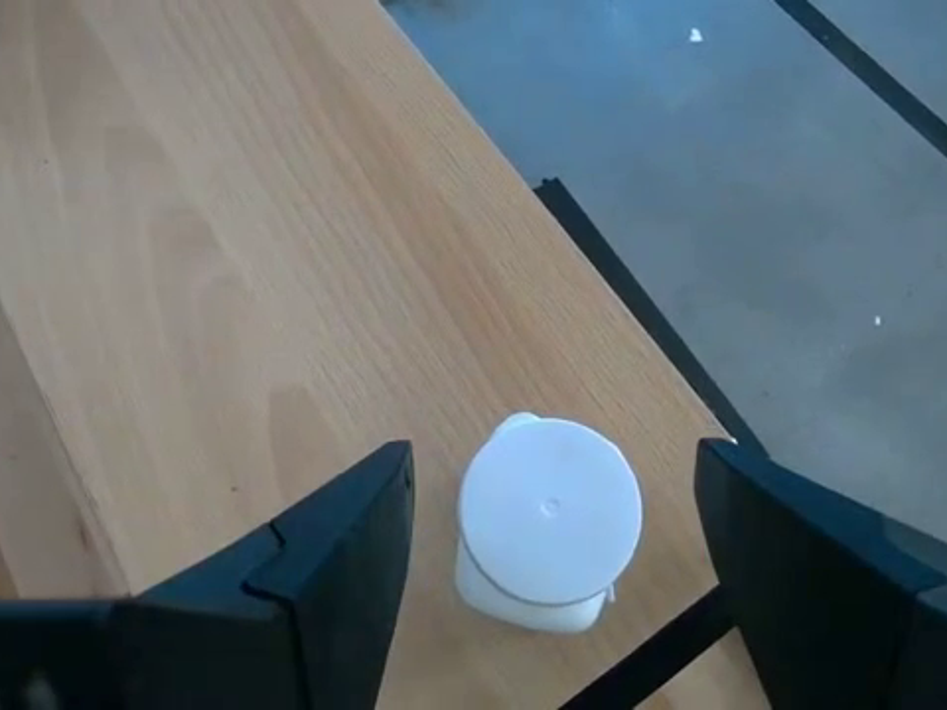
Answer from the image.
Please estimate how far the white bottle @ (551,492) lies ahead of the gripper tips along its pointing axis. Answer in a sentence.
Along where the gripper points, the separation between its tips and the white bottle @ (551,492) is 0.020 metres.
